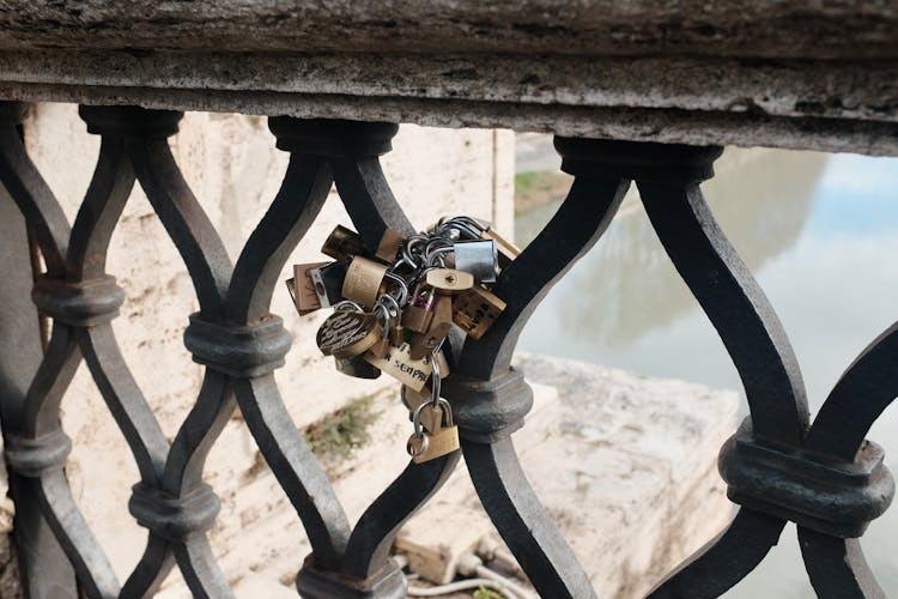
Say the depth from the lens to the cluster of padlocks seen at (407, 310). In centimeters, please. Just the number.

88.6

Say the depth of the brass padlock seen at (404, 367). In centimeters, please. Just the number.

90.3

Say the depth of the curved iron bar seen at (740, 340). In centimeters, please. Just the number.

80.8

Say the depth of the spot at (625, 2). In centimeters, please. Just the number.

67.8

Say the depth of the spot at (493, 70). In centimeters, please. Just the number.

77.3

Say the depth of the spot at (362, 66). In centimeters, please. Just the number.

82.1

